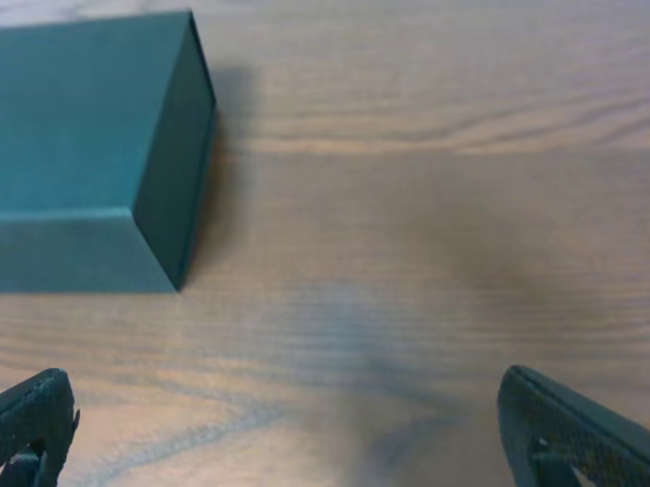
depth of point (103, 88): 25.0 centimeters
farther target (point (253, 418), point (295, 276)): Point (295, 276)
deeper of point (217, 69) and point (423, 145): Point (217, 69)
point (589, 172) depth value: 31.2 centimeters
